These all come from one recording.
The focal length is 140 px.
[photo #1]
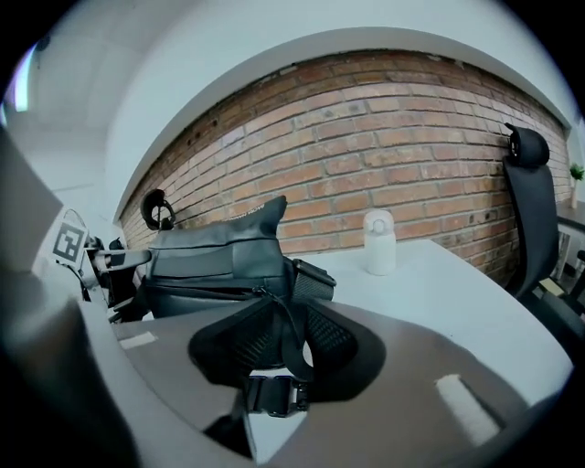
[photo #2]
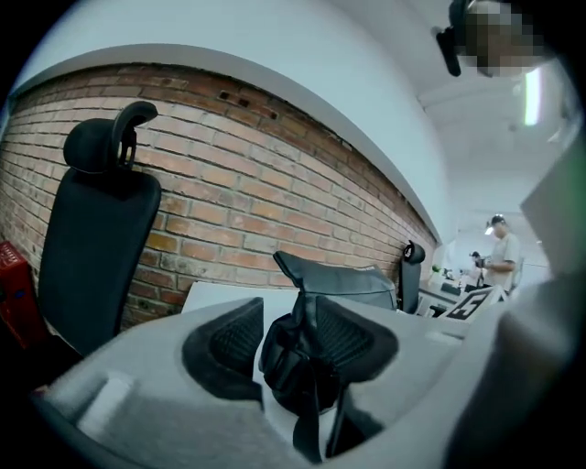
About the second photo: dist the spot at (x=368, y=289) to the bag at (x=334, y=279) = 106 mm
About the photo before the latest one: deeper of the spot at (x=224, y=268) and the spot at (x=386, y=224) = The spot at (x=386, y=224)
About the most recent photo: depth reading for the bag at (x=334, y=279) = 161 mm
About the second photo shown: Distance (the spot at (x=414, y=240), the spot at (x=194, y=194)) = 1713 mm
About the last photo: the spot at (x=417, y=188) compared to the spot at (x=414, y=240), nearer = The spot at (x=417, y=188)
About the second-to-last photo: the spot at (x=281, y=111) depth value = 390 mm
